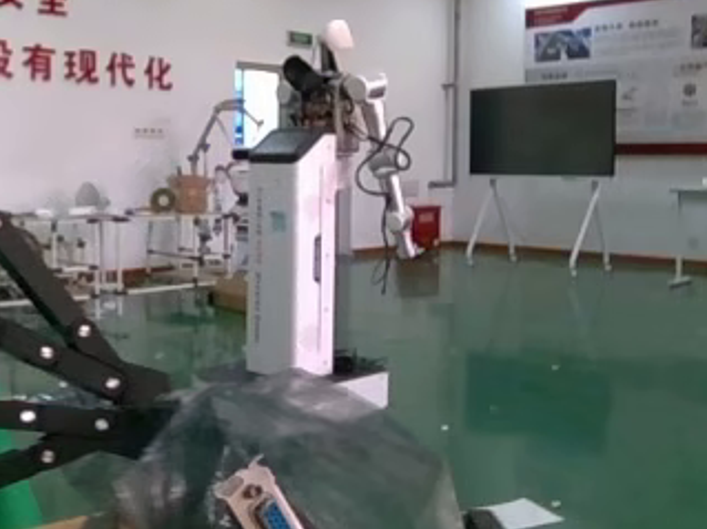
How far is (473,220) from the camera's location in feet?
27.192

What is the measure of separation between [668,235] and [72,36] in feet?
16.310

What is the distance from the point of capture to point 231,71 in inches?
273.97

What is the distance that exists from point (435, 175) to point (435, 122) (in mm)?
509

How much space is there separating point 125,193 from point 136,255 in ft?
1.760

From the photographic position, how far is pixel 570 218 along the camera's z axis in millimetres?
7776

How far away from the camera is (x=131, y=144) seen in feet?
20.999

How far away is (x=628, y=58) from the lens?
296.89 inches

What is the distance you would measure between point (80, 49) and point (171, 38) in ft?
2.601

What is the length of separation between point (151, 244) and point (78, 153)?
854 millimetres

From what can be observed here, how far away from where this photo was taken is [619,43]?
24.827ft

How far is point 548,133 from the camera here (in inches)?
298.97

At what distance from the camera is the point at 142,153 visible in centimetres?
648.0

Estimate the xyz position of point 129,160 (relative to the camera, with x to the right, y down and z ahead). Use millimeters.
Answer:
(-1695, -788, 6400)

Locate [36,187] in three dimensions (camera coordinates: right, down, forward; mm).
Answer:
(-2245, -547, 5922)

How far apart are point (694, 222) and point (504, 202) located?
1.608 meters

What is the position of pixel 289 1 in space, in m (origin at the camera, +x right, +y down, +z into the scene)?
(-0.554, -2.265, 7.310)

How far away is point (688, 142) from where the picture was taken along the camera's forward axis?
24.064 ft
